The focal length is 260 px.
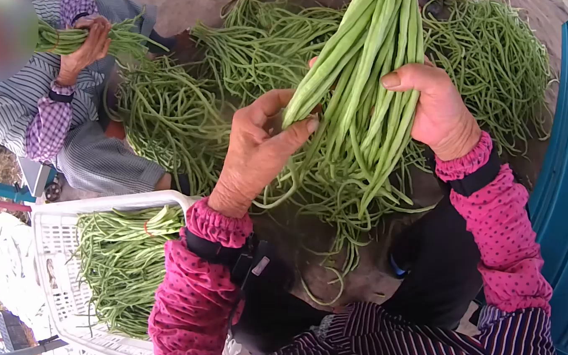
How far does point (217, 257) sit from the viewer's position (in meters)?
0.261

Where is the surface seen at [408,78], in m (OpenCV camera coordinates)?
(0.103, -0.079, 0.183)

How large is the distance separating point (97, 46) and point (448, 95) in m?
0.610

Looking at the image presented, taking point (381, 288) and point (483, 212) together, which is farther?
point (381, 288)

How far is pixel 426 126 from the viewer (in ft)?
0.734

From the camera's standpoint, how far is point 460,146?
212mm

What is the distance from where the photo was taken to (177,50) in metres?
0.830

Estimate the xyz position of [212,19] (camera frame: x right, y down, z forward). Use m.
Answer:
(-0.288, -0.614, 0.849)

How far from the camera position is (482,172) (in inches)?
8.20

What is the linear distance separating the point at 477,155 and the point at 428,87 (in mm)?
91

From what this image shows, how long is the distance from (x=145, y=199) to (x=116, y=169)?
124 millimetres

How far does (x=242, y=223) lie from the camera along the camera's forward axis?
264 millimetres

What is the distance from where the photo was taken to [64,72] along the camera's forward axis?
36.8cm

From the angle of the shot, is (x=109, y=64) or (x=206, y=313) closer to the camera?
(x=206, y=313)

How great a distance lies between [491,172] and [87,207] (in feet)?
2.692

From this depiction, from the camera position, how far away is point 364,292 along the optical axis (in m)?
0.672

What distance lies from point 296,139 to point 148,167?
1.616ft

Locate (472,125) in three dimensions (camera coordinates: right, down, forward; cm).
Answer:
(18.7, -4.4, 20.1)

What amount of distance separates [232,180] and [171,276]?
0.142 m

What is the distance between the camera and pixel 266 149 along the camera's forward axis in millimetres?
231

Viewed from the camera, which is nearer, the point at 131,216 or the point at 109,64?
the point at 131,216

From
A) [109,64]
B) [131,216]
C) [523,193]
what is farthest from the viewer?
[109,64]

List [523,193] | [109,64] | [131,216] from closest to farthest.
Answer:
1. [523,193]
2. [131,216]
3. [109,64]
